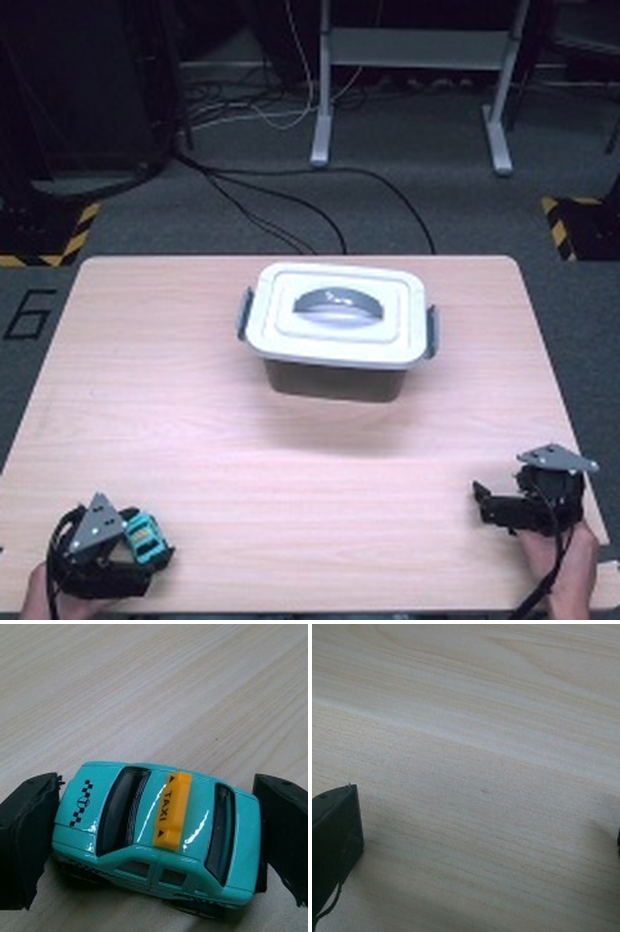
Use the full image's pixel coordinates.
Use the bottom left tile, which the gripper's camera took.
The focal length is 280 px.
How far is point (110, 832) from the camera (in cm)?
7.5
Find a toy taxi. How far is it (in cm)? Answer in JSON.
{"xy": [158, 839], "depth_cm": 6.8}
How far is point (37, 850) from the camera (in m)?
0.07
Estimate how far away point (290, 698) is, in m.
0.14
